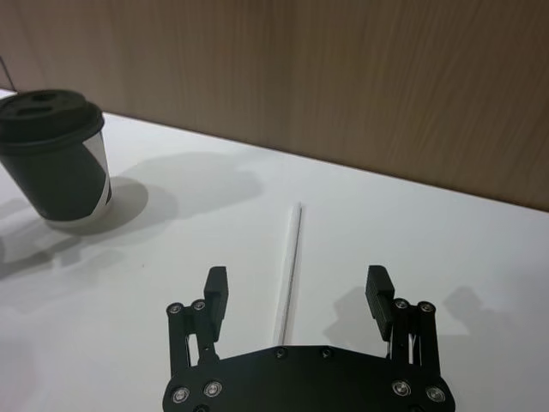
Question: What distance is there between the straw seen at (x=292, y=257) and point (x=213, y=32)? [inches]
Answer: 10.6 inches.

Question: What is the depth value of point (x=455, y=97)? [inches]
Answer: 13.0 inches.

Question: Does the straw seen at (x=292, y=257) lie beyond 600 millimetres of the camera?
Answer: Nope.

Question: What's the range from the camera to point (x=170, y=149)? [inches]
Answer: 17.1 inches.

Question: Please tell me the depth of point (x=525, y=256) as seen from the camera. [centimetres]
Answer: 31.3 centimetres.

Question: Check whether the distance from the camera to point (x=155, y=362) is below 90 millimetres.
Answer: Nope.

